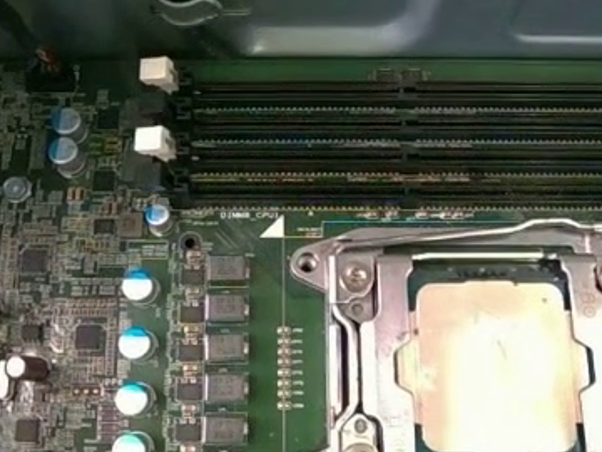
3D dist the point at (71,354) to the point at (310,134) (centimeters) = 9.0
the point at (300,397) depth value (centimeters) = 17.3
the point at (360,99) depth (from camera) (centimeters) = 19.4
the point at (151,447) depth estimate (centimeters) = 16.6
the point at (134,300) range from camera (centimeters) = 17.1
distance the point at (300,397) to the point at (134,300) (centimeters) = 5.0
straight-line distance the point at (596,191) to the point at (151,447) (centimeters) = 14.0
sensor-to-point at (71,354) distance (centimeters) = 17.4
